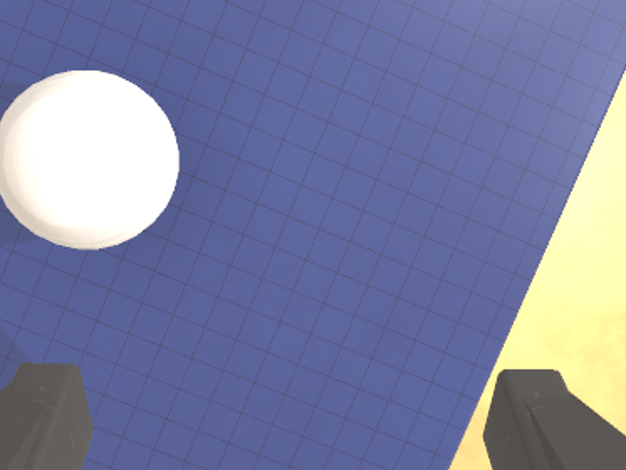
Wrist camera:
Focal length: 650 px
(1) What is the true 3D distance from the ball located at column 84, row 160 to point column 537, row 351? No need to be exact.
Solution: Around 0.81 m.
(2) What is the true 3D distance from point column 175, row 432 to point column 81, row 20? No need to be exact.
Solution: Around 0.13 m.
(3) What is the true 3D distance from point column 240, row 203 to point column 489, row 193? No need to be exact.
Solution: Around 0.08 m.
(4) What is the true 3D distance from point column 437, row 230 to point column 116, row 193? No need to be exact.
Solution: Around 0.10 m.
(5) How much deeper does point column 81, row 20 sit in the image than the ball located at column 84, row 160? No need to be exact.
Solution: Around 0.04 m.
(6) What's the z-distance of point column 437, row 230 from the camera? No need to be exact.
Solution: Around 0.21 m.
